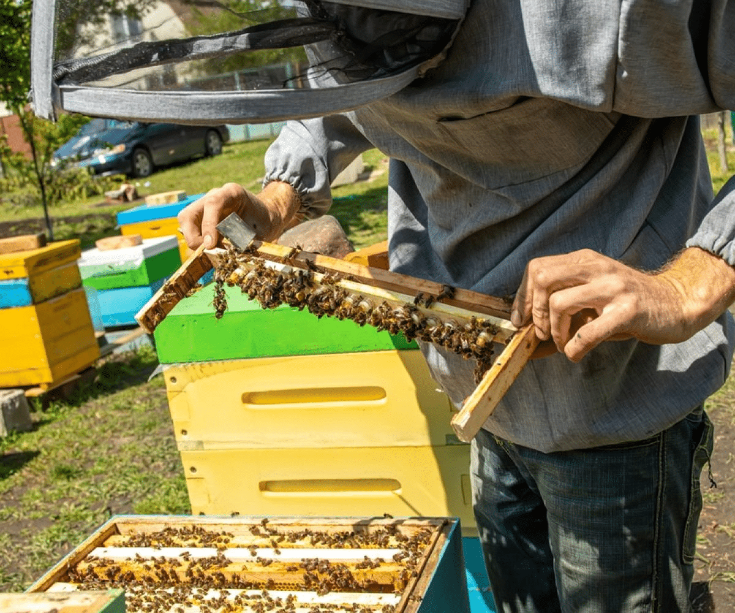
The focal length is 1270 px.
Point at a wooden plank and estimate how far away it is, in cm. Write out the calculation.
Location: (272, 594)
Edges: (49, 588), (396, 599)
Size in the image = sqrt((396 - 49)^2 + (599 - 588)^2) = 347 px
Physical size: about 45.5 cm
Distance = focal length * physical size / size in the image = 1270 * 45.5 / 347 = 166.5 cm
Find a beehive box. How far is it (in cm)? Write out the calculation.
Location: (271, 563)
Edges: (44, 575), (462, 566)
Size in the image = sqrt((462 - 44)^2 + (575 - 566)^2) = 418 px
Physical size: about 57.5 cm
Distance = focal length * physical size / size in the image = 1270 * 57.5 / 418 = 174.7 cm
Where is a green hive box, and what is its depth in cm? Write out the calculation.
Location: (258, 332)
Edges: (157, 327), (416, 345)
Size in the image = sqrt((416 - 157)^2 + (345 - 327)^2) = 260 px
Physical size: about 41.6 cm
Distance = focal length * physical size / size in the image = 1270 * 41.6 / 260 = 203.2 cm
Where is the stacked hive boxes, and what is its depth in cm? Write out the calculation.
Location: (307, 417)
Edges: (159, 359), (468, 476)
Size in the image = sqrt((468 - 159)^2 + (476 - 359)^2) = 330 px
Physical size: about 53.3 cm
Distance = focal length * physical size / size in the image = 1270 * 53.3 / 330 = 205.1 cm
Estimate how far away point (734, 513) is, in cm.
239.3
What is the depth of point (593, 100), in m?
1.354
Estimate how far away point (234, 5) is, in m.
1.360
